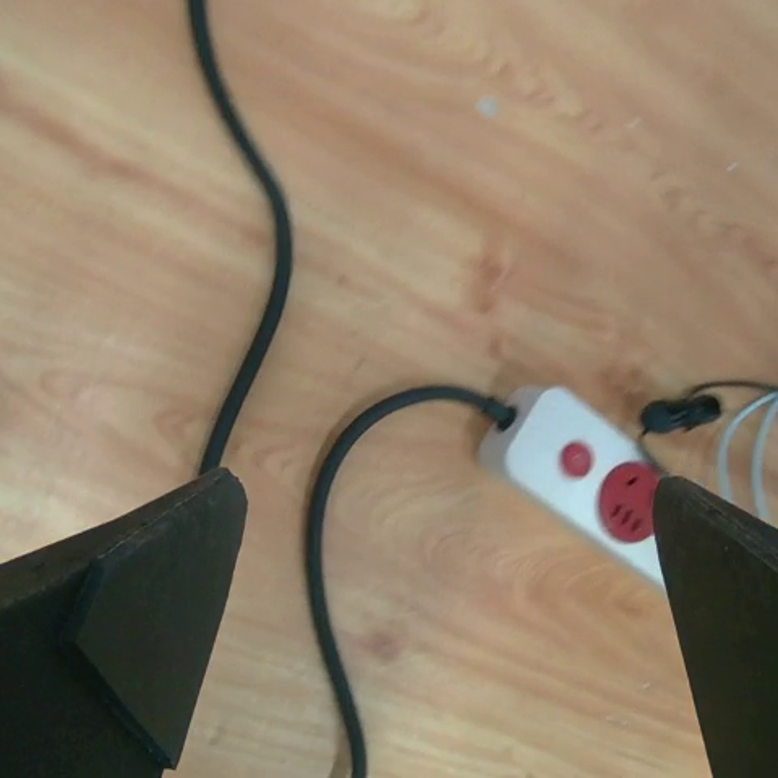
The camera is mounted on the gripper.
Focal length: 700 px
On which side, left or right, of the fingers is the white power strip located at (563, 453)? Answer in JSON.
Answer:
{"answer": "right"}
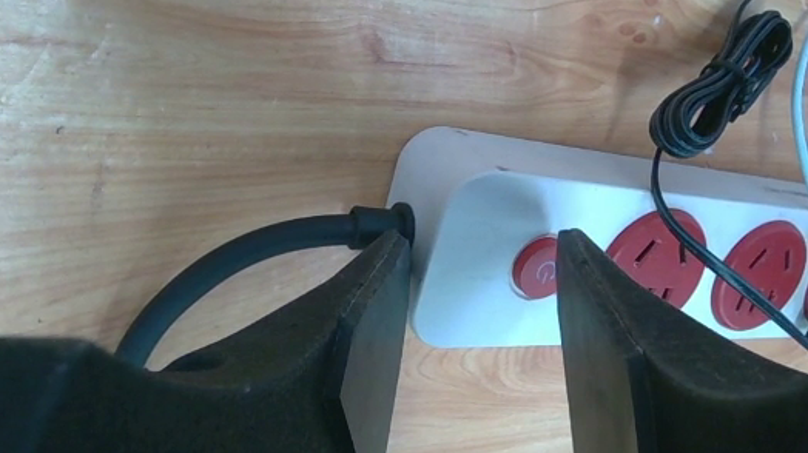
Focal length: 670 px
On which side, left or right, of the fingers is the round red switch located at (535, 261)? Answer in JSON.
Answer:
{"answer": "right"}
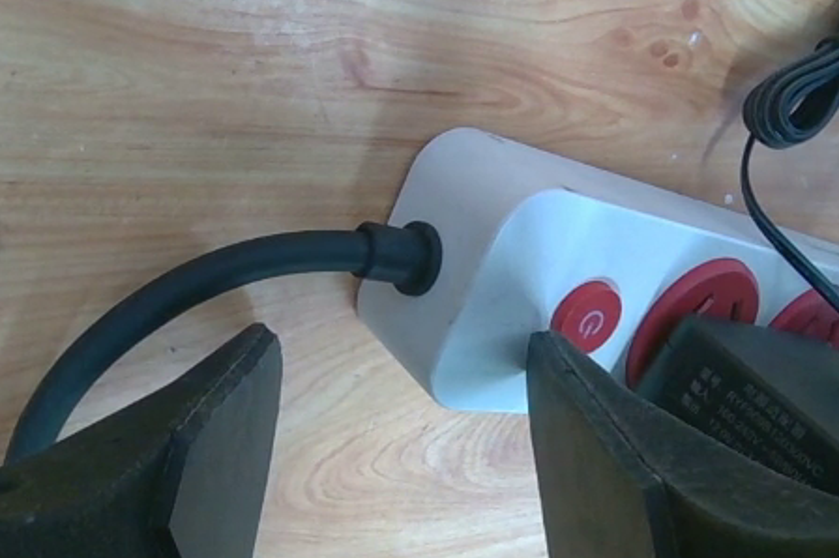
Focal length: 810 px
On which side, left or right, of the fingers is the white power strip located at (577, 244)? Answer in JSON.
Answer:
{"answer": "right"}
